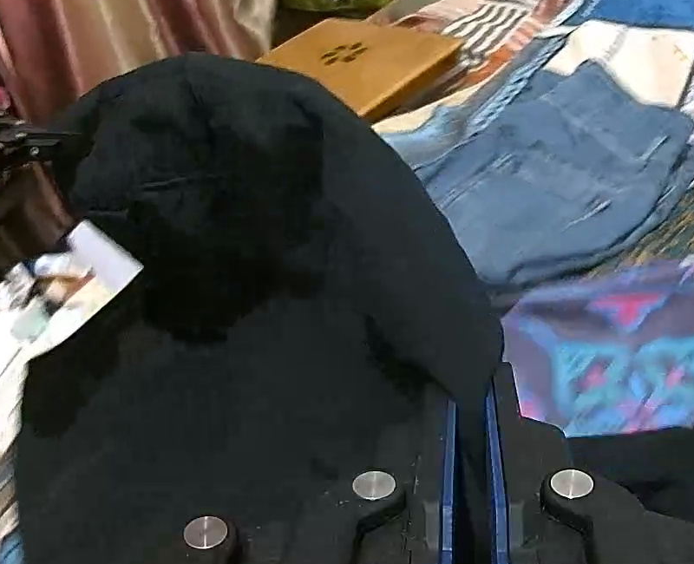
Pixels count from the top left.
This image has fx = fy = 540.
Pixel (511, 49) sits 0.82 m from the camera.
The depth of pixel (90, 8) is 1.28 m.
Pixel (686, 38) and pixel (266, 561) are 0.63 m apart.
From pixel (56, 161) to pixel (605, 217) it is 0.39 m.
